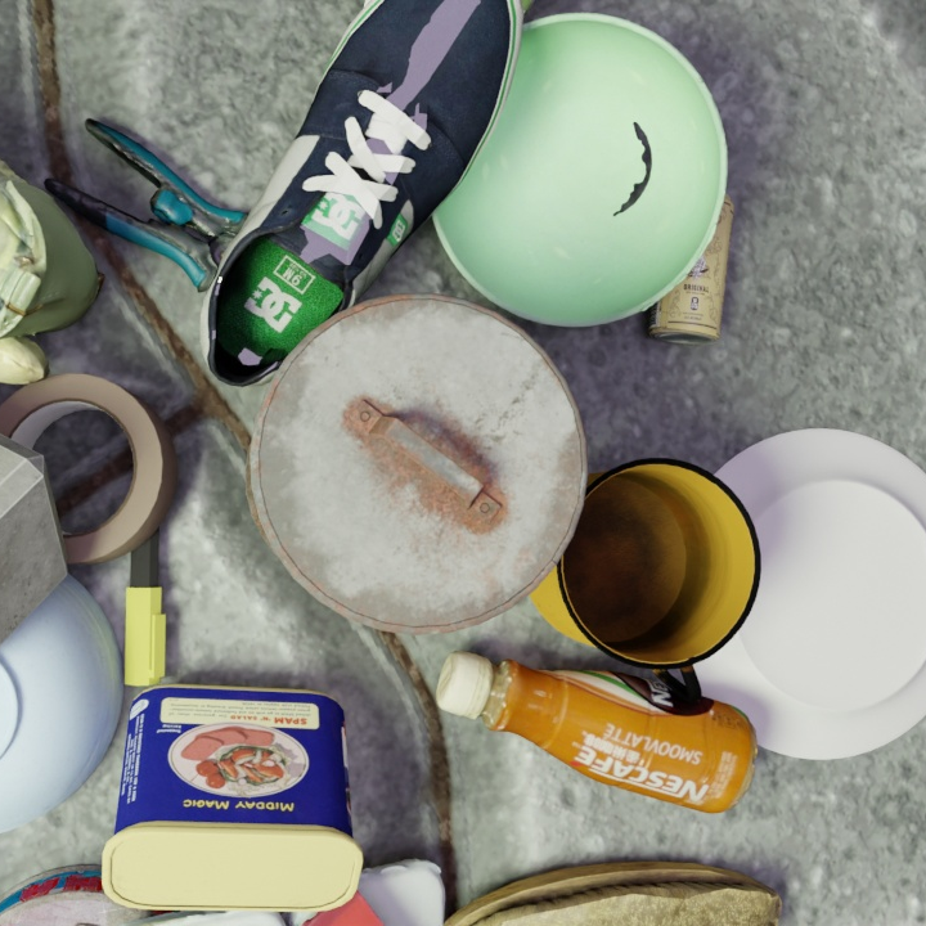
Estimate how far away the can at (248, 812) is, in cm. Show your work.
Endpoints: (101, 859), (363, 859)
Real size ≈ 12.7 cm
Size in the image = 363 - 101 = 262 px
Focal length ≈ 1180 px
Depth = focal length · real size / size in the image = 1180 · 12.7 / 262 = 57.2 cm
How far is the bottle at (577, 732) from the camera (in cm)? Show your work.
Endpoints: (437, 682), (753, 770)
Real size ≈ 17.3 cm
Size in the image = √((753 - 437)² + (770 - 682)²) = 328 px
Depth = focal length · real size / size in the image = 1180 · 17.3 / 328 = 62.2 cm
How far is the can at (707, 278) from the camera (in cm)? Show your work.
Endpoints: (725, 198), (707, 342)
Real size ≈ 8.0 cm
Size in the image = √((725 - 707)² + (342 - 198)²) = 145 px
Depth = focal length · real size / size in the image = 1180 · 8.0 / 145 = 65.1 cm
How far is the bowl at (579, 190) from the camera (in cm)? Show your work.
Endpoints: (660, 35), (523, 318)
Real size ≈ 16.3 cm
Size in the image = √((660 - 523)² + (318 - 35)²) = 314 px
Depth = focal length · real size / size in the image = 1180 · 16.3 / 314 = 61.3 cm
